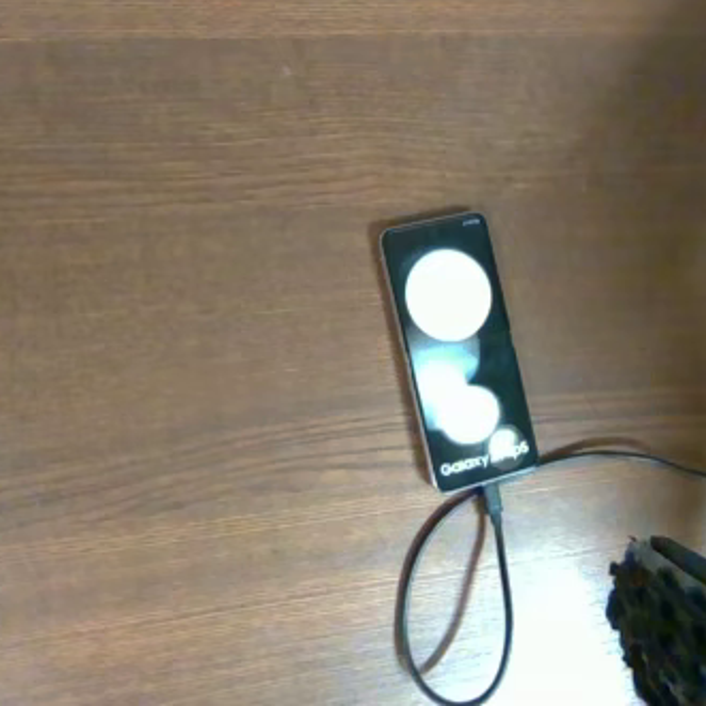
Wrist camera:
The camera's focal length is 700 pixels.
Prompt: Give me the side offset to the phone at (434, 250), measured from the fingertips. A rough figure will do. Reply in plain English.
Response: From here, 76 millimetres right.

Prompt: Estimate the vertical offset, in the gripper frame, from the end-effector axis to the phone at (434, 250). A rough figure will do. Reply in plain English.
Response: You'd move 76 millimetres down.

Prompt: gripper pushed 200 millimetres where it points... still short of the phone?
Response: Yep

